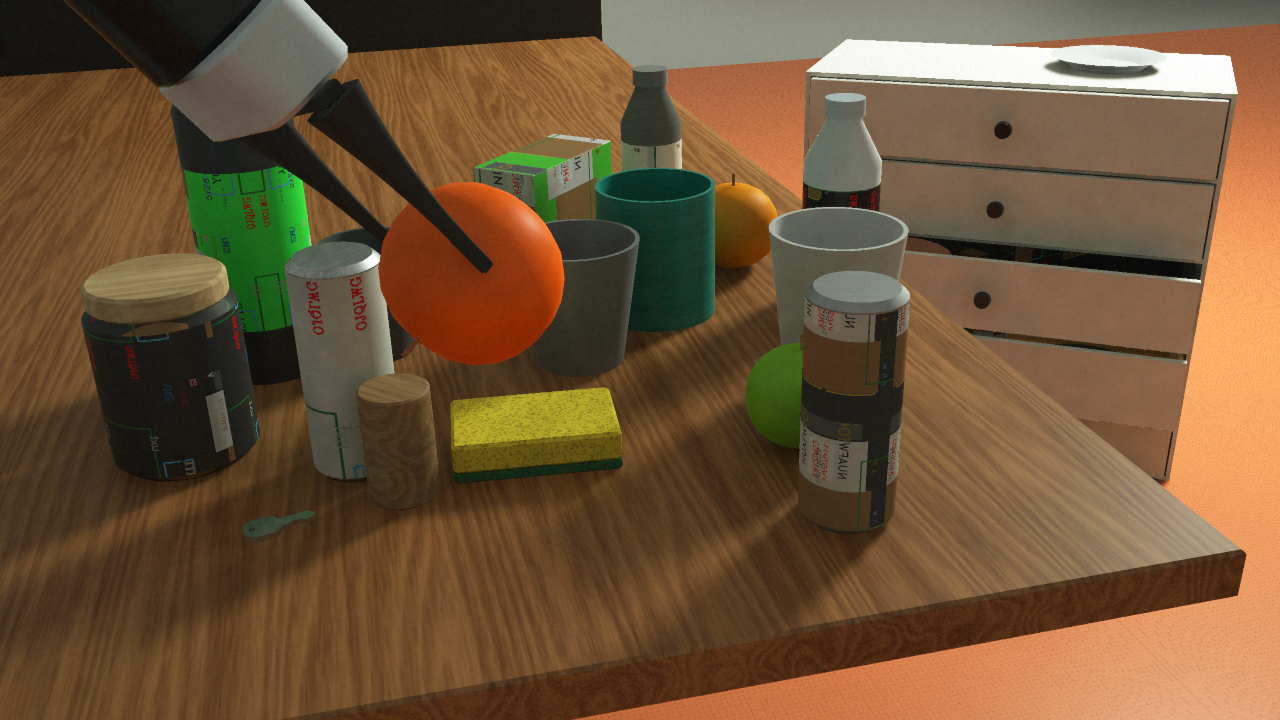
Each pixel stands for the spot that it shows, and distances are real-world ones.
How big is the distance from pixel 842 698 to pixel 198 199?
3.599 feet

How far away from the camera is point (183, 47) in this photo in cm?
46.0

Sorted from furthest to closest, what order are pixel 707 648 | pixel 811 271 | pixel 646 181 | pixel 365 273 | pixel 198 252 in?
1. pixel 646 181
2. pixel 198 252
3. pixel 811 271
4. pixel 365 273
5. pixel 707 648

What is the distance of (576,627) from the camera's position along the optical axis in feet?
1.953

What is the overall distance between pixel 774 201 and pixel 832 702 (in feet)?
2.329

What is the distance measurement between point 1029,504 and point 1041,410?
0.121 metres

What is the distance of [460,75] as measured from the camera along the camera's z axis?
179.9 centimetres

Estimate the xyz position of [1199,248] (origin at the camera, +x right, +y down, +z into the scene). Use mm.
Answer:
(854, -170, 1885)

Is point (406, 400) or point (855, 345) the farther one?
point (406, 400)

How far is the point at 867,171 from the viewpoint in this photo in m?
0.912

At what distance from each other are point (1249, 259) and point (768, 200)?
95.14 inches

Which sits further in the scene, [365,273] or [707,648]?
[365,273]

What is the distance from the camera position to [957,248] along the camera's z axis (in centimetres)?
225.8

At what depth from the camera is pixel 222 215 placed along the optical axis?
2.633 ft

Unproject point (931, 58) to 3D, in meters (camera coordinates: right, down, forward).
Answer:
(0.492, -0.508, 2.083)

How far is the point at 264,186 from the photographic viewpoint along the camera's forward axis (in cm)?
80.2

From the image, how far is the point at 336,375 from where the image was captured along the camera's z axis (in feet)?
2.277
